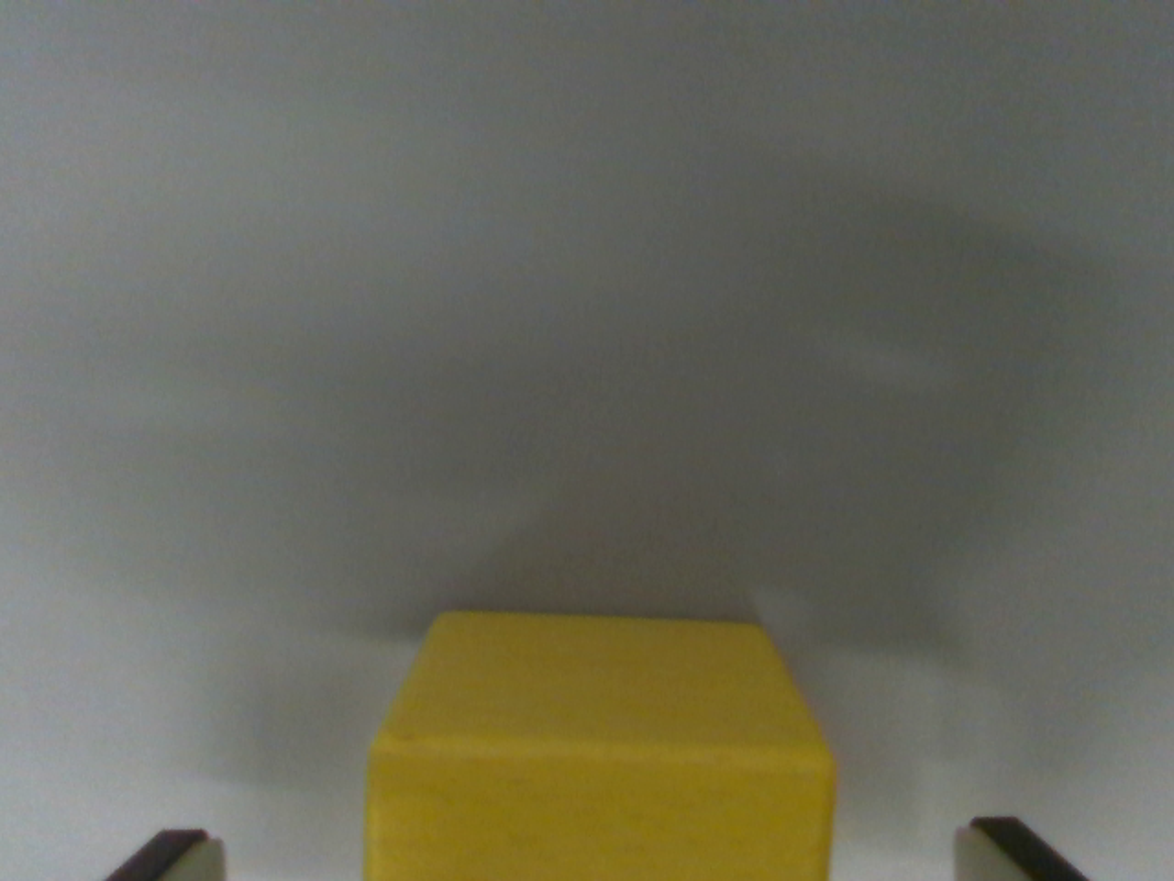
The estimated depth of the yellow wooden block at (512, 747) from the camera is 10.3 centimeters.
